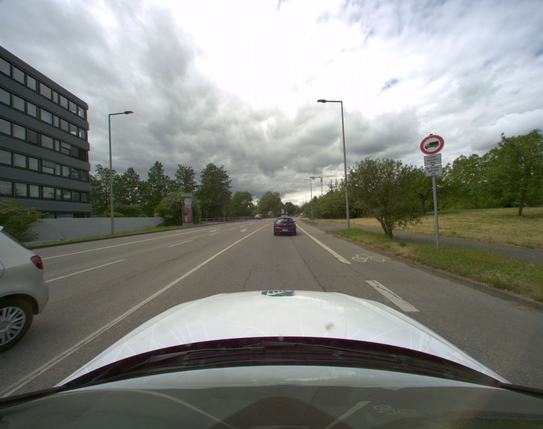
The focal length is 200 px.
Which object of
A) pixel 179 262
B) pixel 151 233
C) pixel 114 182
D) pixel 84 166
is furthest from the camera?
pixel 114 182

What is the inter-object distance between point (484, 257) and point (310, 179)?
47.5 meters

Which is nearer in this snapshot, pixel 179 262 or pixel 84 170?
pixel 179 262

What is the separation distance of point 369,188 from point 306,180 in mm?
44025

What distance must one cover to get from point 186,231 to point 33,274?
67.5 feet

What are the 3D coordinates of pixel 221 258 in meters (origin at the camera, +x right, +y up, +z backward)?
(-1.93, -1.62, -7.37)

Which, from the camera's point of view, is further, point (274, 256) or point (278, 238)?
point (278, 238)

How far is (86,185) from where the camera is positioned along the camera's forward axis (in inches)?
1288

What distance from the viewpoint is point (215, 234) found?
17249mm

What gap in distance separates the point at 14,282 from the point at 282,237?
40.7 ft

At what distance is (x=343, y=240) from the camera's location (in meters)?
11.6

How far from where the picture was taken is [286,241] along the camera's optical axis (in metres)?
11.9

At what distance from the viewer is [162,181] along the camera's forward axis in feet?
181

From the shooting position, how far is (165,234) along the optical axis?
18937 mm

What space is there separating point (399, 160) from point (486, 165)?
78.4ft

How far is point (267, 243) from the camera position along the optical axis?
1107 cm

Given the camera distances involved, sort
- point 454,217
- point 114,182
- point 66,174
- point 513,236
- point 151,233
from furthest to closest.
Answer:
point 114,182 > point 66,174 > point 151,233 > point 454,217 > point 513,236

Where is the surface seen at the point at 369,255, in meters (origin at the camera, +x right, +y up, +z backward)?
(3.42, -1.53, -7.38)

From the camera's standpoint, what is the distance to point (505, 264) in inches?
181

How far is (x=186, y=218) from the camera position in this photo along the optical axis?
97.2 ft

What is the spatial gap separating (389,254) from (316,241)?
186 inches

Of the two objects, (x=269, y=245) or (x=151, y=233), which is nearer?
(x=269, y=245)

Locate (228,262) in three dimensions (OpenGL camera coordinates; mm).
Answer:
(-1576, -1635, -6851)
